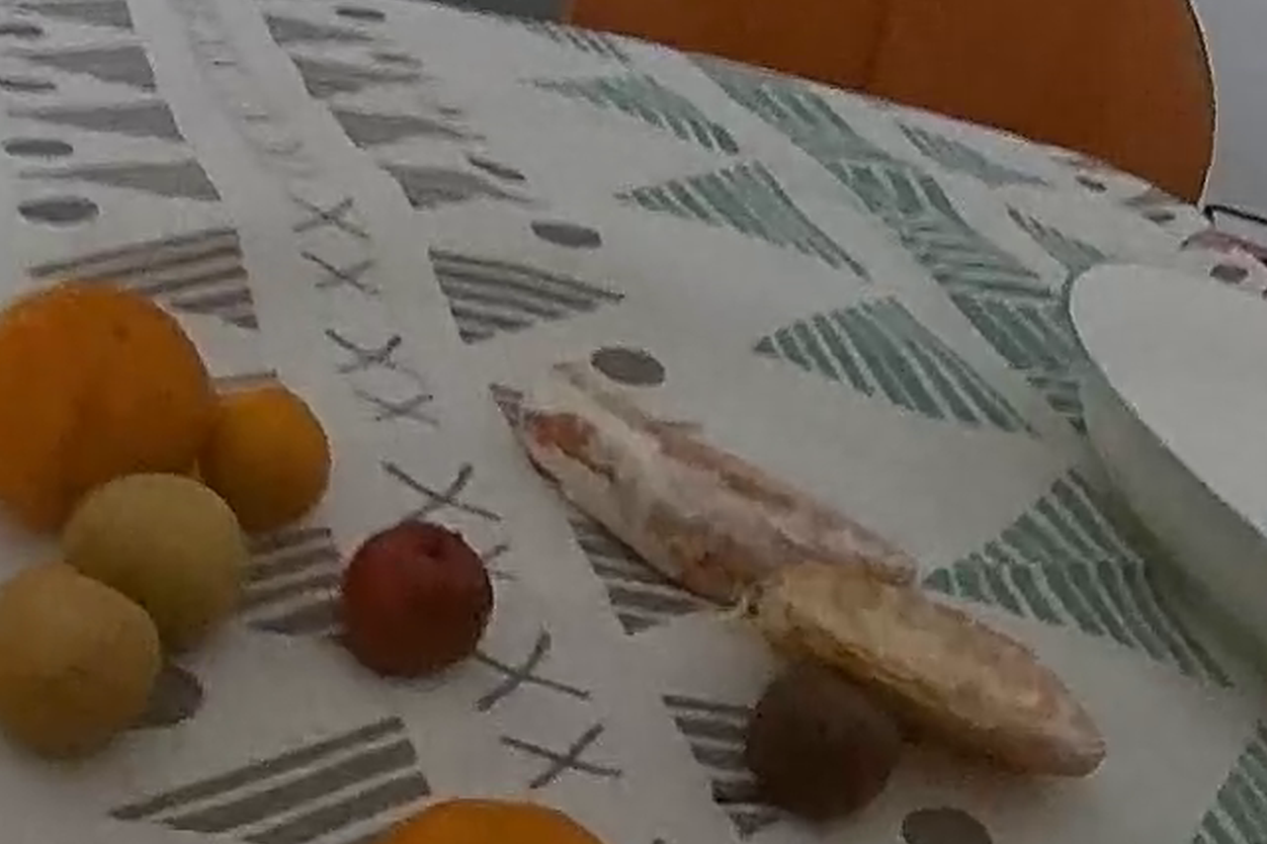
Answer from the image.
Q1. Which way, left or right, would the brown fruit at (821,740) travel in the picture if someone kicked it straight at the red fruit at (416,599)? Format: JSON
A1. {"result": "left"}

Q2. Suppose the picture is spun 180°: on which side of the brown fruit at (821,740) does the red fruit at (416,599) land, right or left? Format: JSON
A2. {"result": "right"}

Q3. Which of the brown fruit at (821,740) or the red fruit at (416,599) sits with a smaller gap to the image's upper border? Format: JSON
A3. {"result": "the red fruit"}

